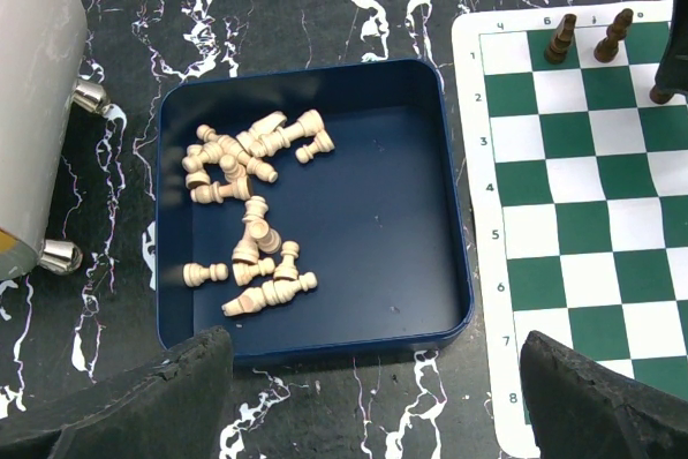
**Question:** Left or right of the claw is the blue tray at pixel (362, 204)?
A) left B) right
**Answer:** A

**Question:** The board at pixel (678, 231) sideways from the fingers: how far?
A) left: 0.208m B) right: 0.208m
**Answer:** B

**Question:** How far in front of the tool tip does the board at pixel (678, 231) sit along the tool axis, ignoring sideways offset?
A) 1.527m B) 0.166m C) 0.729m D) 0.348m
**Answer:** B

**Question:** Along the direction of approach, how far does the blue tray at pixel (362, 204) lie ahead of the tips?
A) 0.314m B) 0.189m C) 0.114m
**Answer:** B

